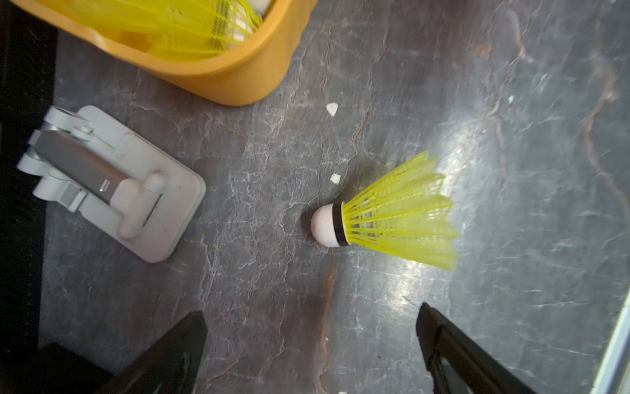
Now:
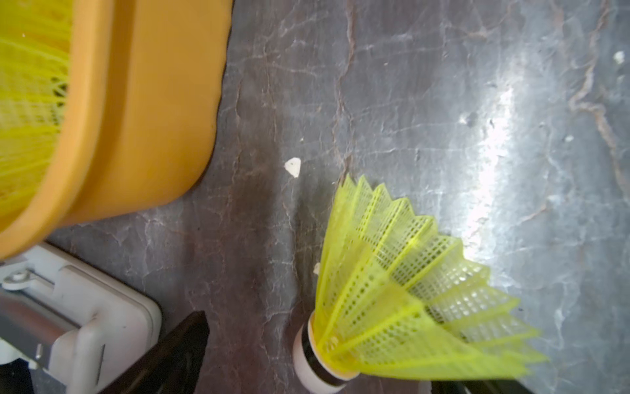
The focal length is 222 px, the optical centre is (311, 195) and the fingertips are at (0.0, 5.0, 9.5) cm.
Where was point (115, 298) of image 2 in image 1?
[176, 164]
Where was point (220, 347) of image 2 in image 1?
[248, 222]
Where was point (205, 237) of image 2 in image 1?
[255, 141]
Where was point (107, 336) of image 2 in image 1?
[166, 189]
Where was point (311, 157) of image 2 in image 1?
[345, 105]
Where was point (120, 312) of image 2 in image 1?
[179, 175]
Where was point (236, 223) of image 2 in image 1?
[282, 136]
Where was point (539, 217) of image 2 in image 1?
[463, 171]
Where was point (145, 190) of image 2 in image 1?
[247, 87]
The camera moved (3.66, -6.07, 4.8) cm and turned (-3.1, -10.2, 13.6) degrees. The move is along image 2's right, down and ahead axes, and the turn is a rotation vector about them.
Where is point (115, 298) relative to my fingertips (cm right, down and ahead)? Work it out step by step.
Match in image 1: (176, 164)
Lens distortion: small
Without the rotation = (176, 164) rotated by (3.1, 10.2, -13.6) degrees = (220, 181)
Parallax in y = 181 - 298 = -117 px
Pixels from centre = 181 - 195 = -14 px
Depth = (focal length · move down - pixels from centre · move ahead) / parallax = (222 · (-6.07) - (-14) · 4.8) / (-117) = (-1347.54 - (-67.2)) / (-117) = -1280.34 / (-117) = 10.9 cm
Right of the camera ≈ -9.7 cm
Down from the camera ≈ 4.8 cm
Offset = (right, down, depth) - fingertips = (-9.7, 4.8, 10.9) - (0.0, 5.0, 9.5) = (-9.7, -0.2, 1.4) cm
Would closing now pinch that exact spot? no
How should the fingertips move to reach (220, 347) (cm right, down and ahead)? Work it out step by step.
Match in image 1: (248, 222)
Lens distortion: small
Without the rotation = (248, 222) rotated by (3.1, 10.2, -13.6) degrees = (295, 218)
Parallax in y = 218 - 347 = -129 px
Pixels from centre = 218 - 195 = 23 px
Depth = (focal length · move down - pixels from centre · move ahead) / parallax = (222 · (-6.07) - 23 · 4.8) / (-129) = (-1347.54 - 110.4) / (-129) = -1457.94 / (-129) = 11.3 cm
Right of the camera ≈ -4.6 cm
Down from the camera ≈ 7.3 cm
Offset = (right, down, depth) - fingertips = (-4.6, 7.3, 11.3) - (0.0, 5.0, 9.5) = (-4.6, 2.3, 1.8) cm
Would closing now pinch that exact spot? no
